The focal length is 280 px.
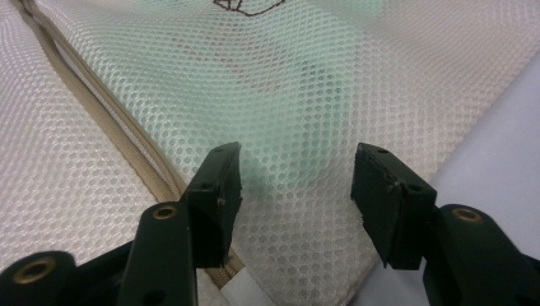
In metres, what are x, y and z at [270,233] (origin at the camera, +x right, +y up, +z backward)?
(0.000, -0.027, -0.092)

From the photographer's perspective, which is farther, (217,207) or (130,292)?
(217,207)

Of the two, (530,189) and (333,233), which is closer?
(333,233)

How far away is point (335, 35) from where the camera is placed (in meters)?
0.159

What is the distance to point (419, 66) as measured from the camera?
0.498 ft

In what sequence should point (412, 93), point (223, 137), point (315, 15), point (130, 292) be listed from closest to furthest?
point (130, 292) → point (223, 137) → point (412, 93) → point (315, 15)

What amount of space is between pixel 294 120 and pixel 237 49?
66 mm

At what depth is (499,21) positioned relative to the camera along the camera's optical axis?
0.177 m

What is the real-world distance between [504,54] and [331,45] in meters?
0.102

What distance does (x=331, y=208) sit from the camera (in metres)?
0.097

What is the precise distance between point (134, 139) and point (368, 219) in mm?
110

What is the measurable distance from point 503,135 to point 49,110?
232 mm

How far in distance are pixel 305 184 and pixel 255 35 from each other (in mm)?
115

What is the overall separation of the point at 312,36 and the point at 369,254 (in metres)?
0.125

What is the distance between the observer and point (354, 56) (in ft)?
0.497

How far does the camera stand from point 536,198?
0.382 ft

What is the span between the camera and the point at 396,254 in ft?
0.231

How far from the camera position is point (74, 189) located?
127 millimetres

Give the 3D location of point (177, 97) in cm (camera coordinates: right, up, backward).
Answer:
(-4.7, 2.8, -14.2)

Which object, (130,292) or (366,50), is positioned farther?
(366,50)

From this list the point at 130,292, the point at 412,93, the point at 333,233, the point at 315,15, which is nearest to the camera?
the point at 130,292

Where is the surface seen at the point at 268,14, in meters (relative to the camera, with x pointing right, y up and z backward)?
(-0.001, 0.089, -0.178)

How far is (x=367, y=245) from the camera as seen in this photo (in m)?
0.090
